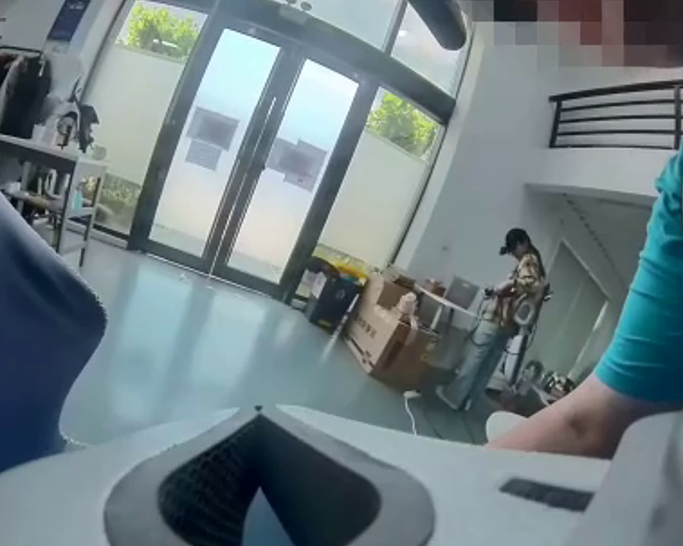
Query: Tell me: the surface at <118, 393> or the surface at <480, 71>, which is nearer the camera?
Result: The surface at <118, 393>.
